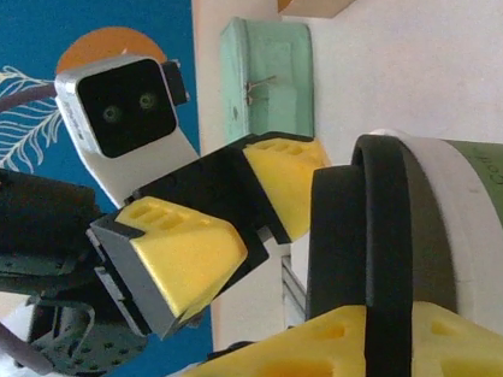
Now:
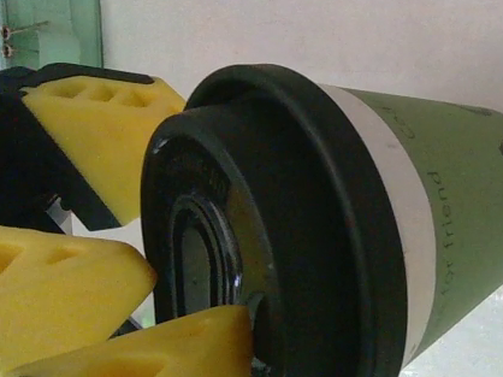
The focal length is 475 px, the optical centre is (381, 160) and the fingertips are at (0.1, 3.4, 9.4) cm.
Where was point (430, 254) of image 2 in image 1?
out of view
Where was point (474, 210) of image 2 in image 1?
out of view
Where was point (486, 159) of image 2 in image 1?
out of view
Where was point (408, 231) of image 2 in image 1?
[479, 265]
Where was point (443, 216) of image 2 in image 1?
out of view
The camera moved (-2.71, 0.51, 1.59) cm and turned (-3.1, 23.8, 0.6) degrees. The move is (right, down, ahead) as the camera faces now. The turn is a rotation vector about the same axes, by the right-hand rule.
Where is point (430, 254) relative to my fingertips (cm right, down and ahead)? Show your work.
In image 1: out of view, so can't triangulate
Depth by eye ≈ 9.6 cm
Right of the camera = (x − centre x) × depth ÷ focal length = (430 − 381) × 9.6 ÷ 475 = 1.0 cm
Down from the camera = (y − centre y) × depth ÷ focal length = (254 − 160) × 9.6 ÷ 475 = 1.9 cm
Offset = (right, down, depth) − fingertips = (1.0, 1.9, 9.6) − (0.1, 3.4, 9.4) = (0.9, -1.5, 0.2) cm
Would closing now pinch that exact spot? maybe
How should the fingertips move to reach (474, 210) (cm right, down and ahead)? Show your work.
In image 1: out of view, so can't triangulate
Depth by eye ≈ 11.4 cm
Right of the camera = (x − centre x) × depth ÷ focal length = (474 − 381) × 11.4 ÷ 475 = 2.2 cm
Down from the camera = (y − centre y) × depth ÷ focal length = (210 − 160) × 11.4 ÷ 475 = 1.2 cm
Offset = (right, down, depth) − fingertips = (2.2, 1.2, 11.4) − (0.1, 3.4, 9.4) = (2.1, -2.2, 2.0) cm
Would closing now pinch that exact spot? no
